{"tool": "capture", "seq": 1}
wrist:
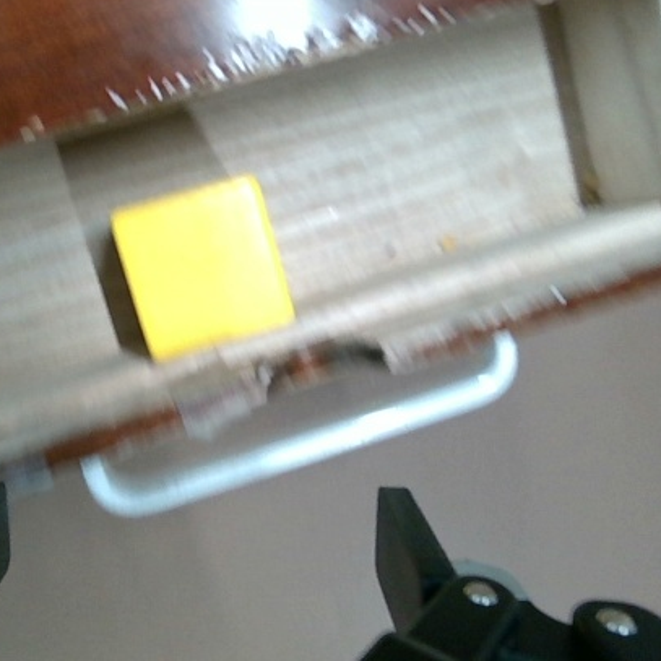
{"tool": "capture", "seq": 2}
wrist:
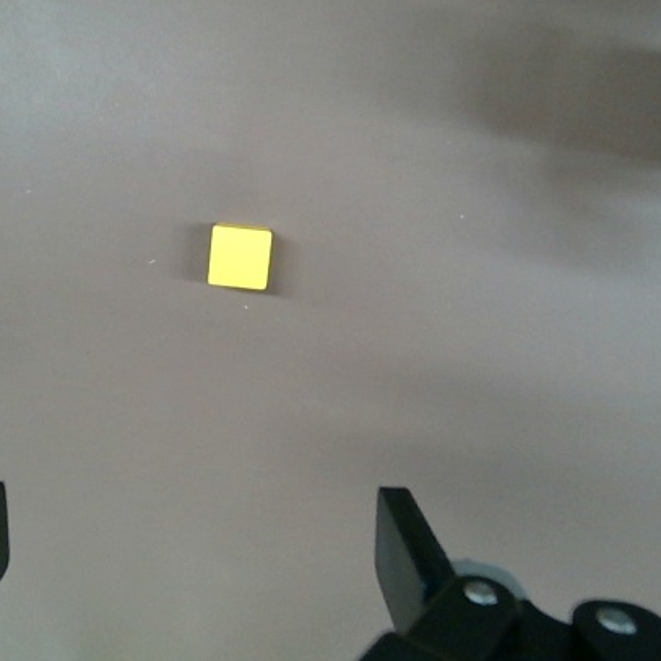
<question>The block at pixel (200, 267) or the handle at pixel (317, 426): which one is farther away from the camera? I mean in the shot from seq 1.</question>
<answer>That would be the handle.</answer>
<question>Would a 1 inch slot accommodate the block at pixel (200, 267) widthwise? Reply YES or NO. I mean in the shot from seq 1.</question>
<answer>NO</answer>
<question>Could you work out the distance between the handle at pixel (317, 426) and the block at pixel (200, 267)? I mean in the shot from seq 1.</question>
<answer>Looks like 3.2 inches.</answer>
